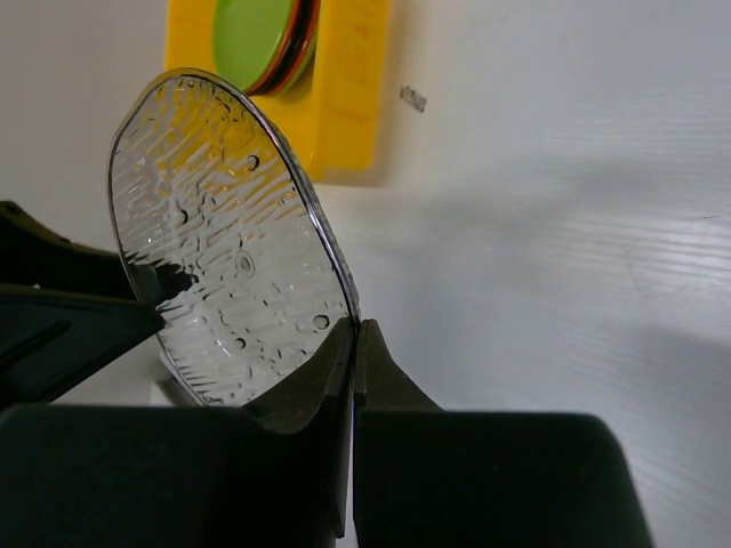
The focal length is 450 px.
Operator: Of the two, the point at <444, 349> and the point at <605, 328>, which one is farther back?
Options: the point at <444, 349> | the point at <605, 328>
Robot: the point at <444, 349>
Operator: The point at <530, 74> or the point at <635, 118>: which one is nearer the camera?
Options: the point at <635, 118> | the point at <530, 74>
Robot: the point at <635, 118>
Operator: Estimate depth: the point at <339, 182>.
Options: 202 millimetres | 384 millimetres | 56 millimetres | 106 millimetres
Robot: 384 millimetres
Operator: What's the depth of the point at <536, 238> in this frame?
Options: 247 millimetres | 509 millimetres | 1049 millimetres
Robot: 247 millimetres
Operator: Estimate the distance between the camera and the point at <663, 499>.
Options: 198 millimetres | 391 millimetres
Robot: 198 millimetres
